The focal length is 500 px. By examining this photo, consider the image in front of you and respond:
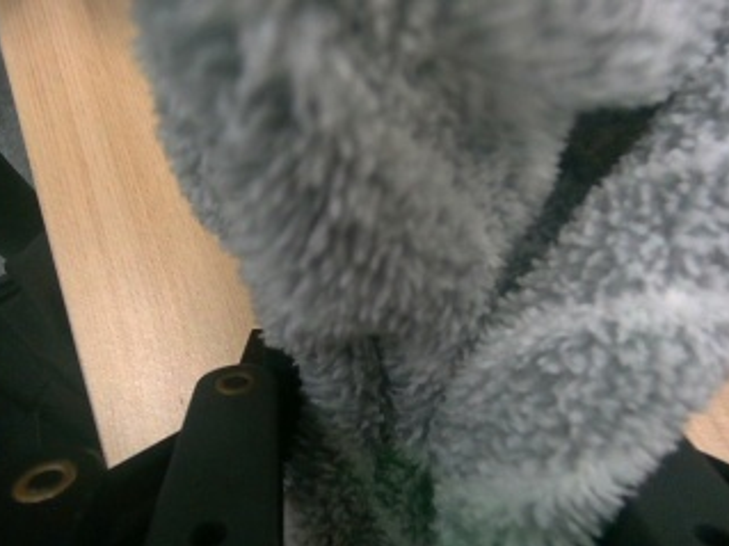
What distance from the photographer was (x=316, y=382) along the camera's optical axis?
0.079 metres

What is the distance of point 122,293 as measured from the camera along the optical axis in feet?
0.545

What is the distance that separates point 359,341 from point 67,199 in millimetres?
157

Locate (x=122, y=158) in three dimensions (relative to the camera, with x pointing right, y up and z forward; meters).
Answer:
(-0.092, 0.043, 0.183)

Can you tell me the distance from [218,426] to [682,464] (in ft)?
0.190

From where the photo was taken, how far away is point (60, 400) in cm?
23.6

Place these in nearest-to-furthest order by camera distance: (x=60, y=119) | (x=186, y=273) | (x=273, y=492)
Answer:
1. (x=273, y=492)
2. (x=186, y=273)
3. (x=60, y=119)

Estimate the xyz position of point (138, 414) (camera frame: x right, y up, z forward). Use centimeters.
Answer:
(-7.1, -4.5, 15.3)

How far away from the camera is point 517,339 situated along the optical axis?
65 mm

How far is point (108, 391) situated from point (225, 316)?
44 mm

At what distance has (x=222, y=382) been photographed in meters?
0.077

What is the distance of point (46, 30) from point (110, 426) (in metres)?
0.172

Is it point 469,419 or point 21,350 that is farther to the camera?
point 21,350

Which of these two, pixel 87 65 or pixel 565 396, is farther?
pixel 87 65

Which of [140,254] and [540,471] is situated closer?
[540,471]

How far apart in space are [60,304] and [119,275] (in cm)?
10.9

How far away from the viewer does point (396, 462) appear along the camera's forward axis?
8.0 centimetres

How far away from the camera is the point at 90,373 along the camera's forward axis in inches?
6.25

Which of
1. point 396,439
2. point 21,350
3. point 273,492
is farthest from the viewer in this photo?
point 21,350

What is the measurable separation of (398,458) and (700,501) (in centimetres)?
4.0

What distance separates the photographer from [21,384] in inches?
9.37

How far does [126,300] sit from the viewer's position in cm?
16.5

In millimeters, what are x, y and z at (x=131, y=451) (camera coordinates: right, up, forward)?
(-72, -55, 150)
